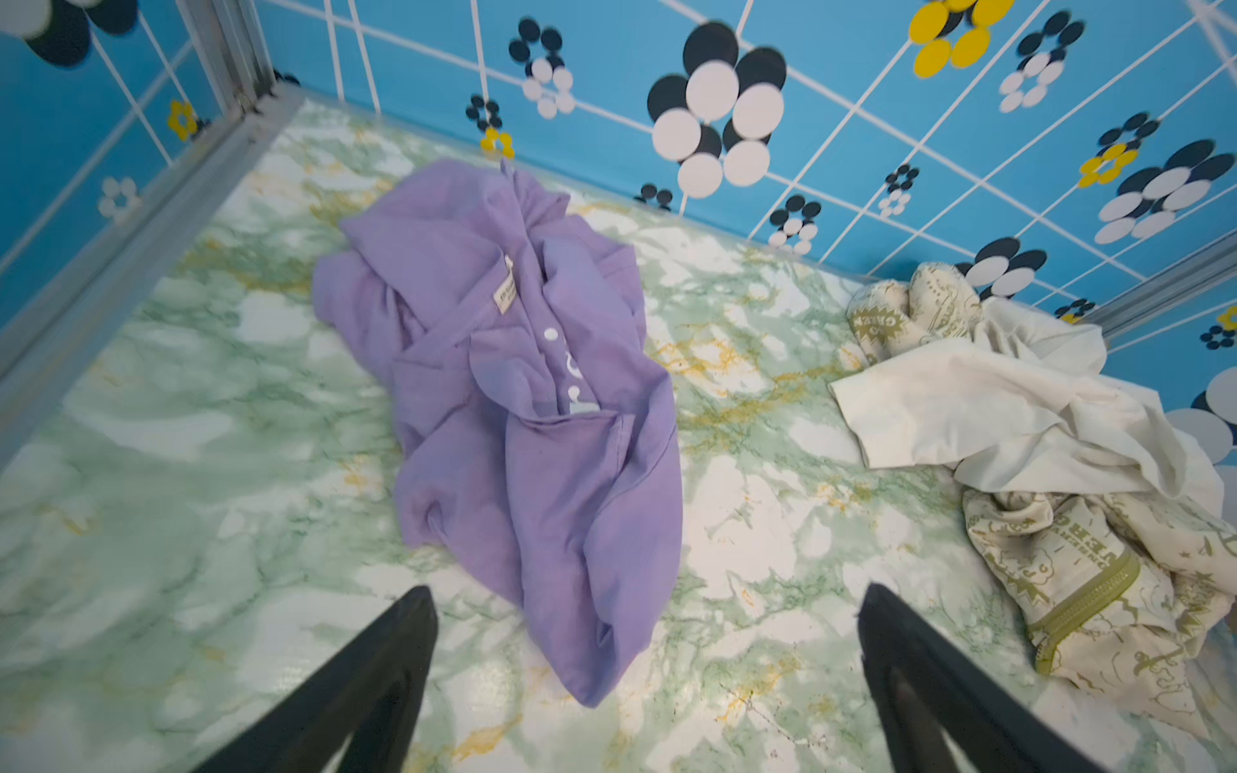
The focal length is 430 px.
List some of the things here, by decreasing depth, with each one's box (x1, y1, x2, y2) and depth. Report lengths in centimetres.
- white cloth: [830, 298, 1223, 515]; 43.7 cm
- beige patterned cloth: [831, 264, 1237, 738]; 35.7 cm
- purple shirt: [313, 161, 682, 706]; 29.5 cm

